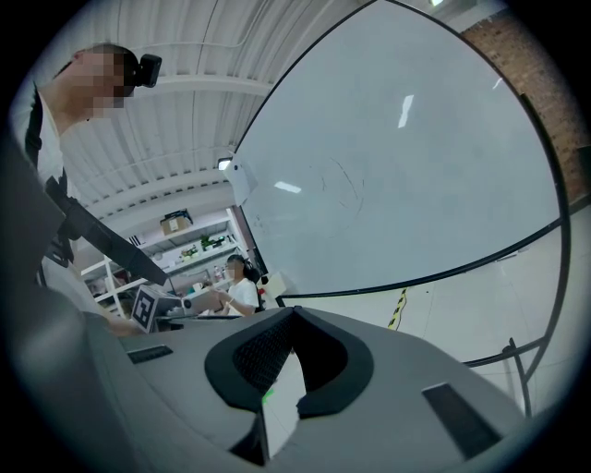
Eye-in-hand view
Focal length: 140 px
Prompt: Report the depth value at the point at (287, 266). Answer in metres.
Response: approximately 0.675 m

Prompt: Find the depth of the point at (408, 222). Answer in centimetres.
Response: approximately 30.8 cm

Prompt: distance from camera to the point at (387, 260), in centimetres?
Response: approximately 36.7 cm

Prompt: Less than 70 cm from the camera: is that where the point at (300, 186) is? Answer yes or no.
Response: yes

